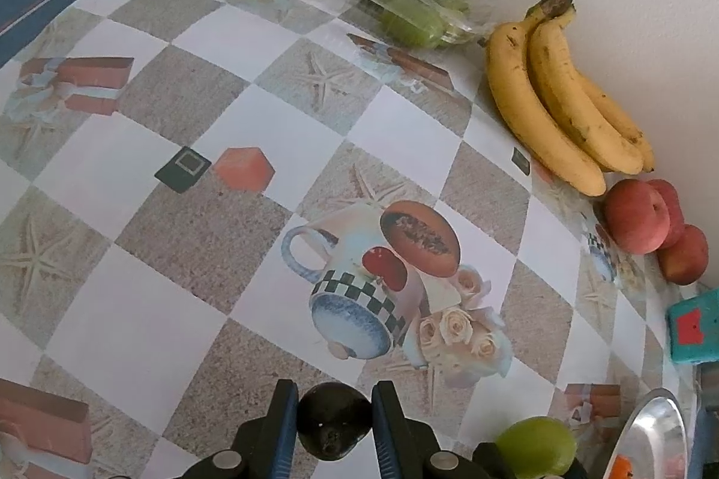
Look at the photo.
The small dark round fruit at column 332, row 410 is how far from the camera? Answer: 4.3 in
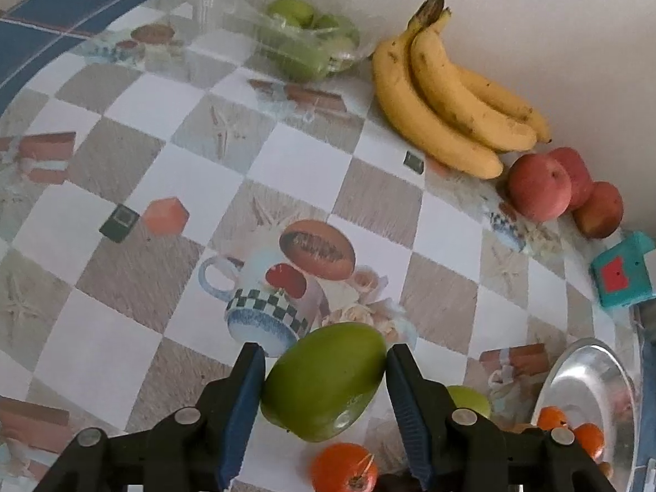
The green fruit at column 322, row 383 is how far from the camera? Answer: 4.1 in
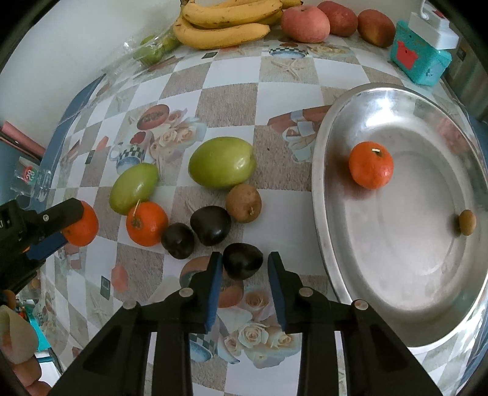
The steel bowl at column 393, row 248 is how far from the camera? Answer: 4.2 in
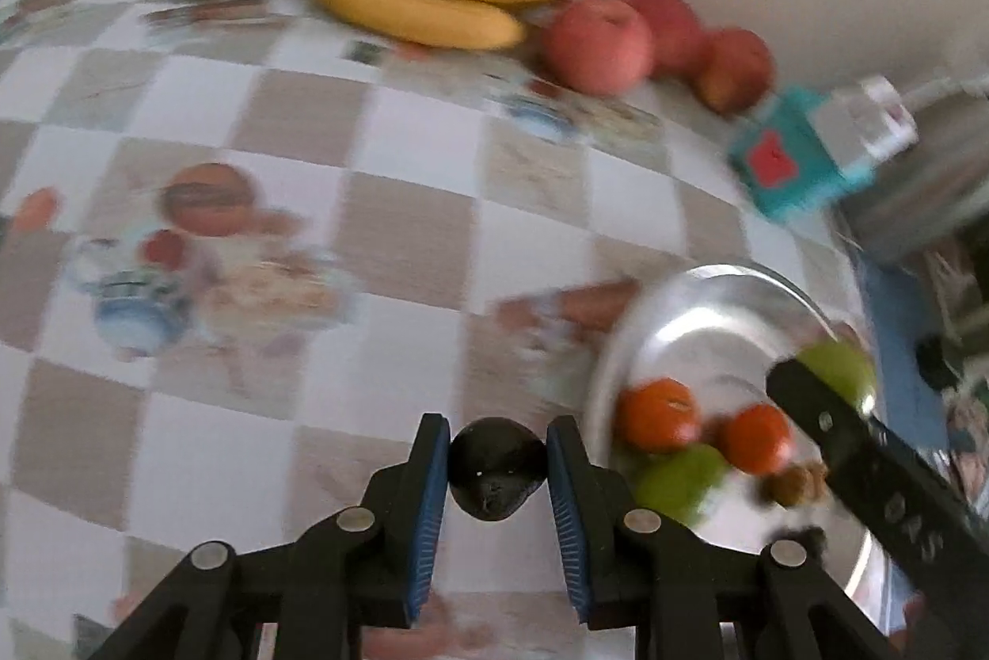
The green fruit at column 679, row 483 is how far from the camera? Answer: 7.4 in
